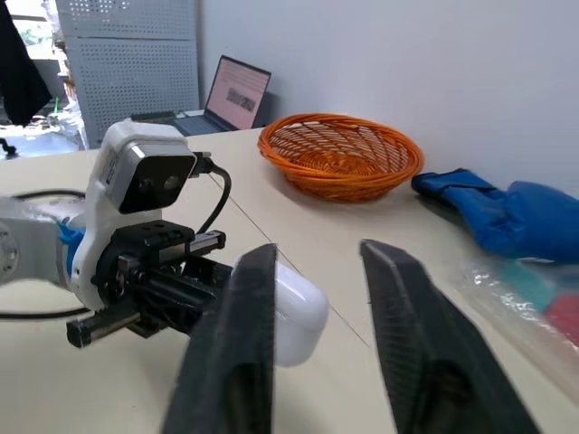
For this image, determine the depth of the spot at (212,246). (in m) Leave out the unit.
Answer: 0.263
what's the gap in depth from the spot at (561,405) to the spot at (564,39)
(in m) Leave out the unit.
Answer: 0.152
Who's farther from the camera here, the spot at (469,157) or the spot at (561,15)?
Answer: spot at (469,157)
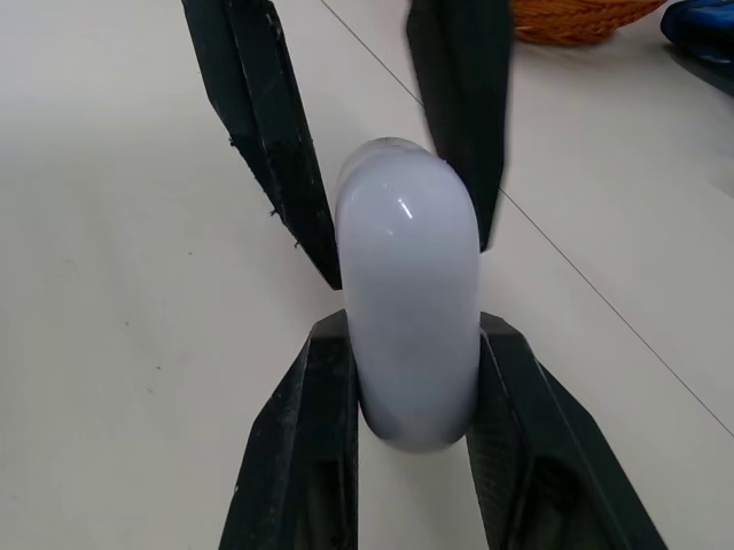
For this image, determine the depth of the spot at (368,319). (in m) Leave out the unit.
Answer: 0.069
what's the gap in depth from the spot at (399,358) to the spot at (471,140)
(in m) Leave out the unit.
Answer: 0.026
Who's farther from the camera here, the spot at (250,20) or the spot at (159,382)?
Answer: spot at (159,382)
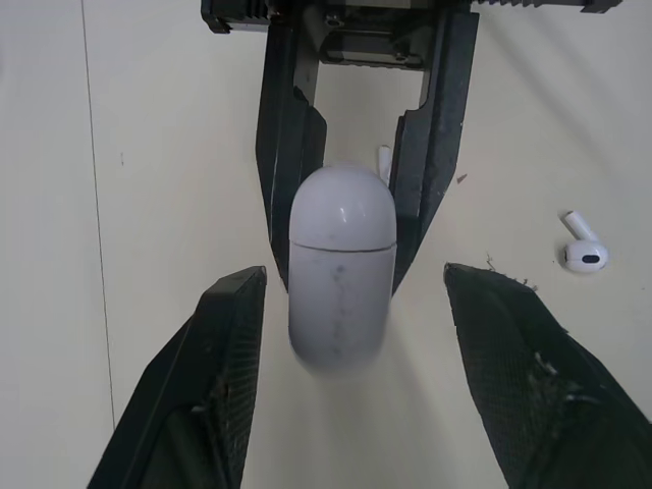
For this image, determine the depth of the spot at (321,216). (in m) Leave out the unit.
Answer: 0.082
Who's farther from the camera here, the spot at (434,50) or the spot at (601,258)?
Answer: spot at (601,258)
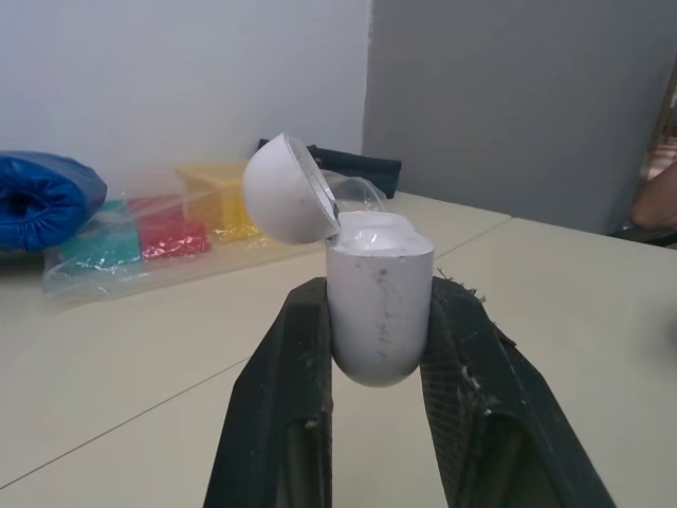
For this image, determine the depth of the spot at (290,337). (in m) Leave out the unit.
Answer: 0.069
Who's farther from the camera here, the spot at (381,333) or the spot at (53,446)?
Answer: spot at (53,446)
